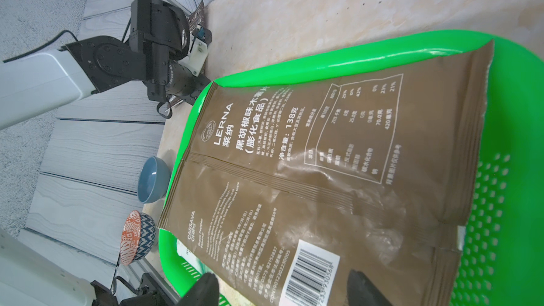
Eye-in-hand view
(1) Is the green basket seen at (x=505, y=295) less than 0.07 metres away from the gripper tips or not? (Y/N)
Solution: N
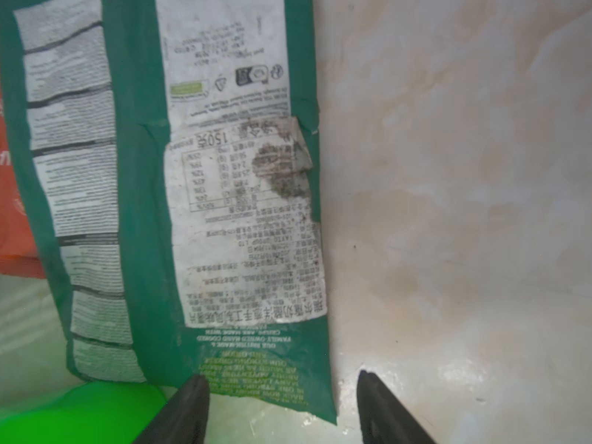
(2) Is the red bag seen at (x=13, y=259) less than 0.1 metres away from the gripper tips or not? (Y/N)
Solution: N
